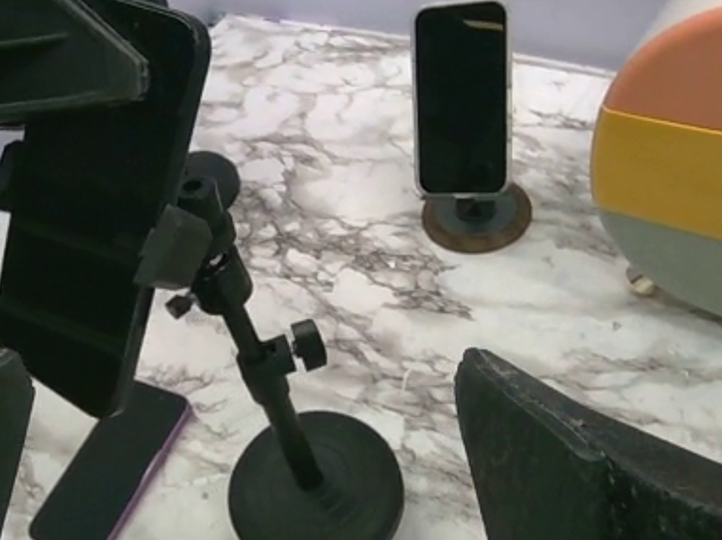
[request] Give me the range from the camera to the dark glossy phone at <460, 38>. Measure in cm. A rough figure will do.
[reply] 56cm
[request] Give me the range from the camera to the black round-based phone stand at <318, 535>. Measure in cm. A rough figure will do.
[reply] 45cm
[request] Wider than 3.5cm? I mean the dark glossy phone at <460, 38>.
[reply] yes
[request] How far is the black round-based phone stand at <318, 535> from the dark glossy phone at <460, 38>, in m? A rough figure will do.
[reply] 0.38m
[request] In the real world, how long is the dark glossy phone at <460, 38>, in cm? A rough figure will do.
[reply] 15cm
